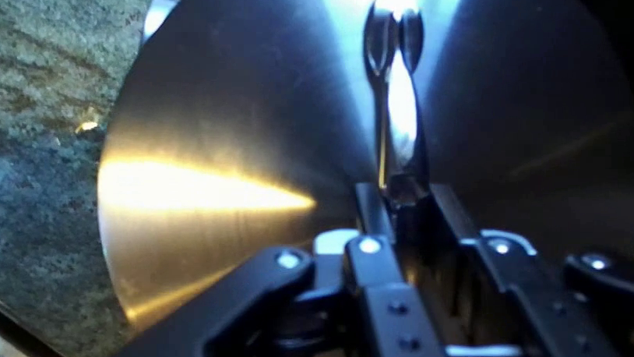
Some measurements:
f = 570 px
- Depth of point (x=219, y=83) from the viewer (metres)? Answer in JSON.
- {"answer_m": 0.169}
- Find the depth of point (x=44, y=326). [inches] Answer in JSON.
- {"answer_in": 20.8}
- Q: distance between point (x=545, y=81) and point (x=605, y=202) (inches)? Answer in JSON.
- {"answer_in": 1.8}
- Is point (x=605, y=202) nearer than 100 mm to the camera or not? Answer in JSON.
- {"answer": false}
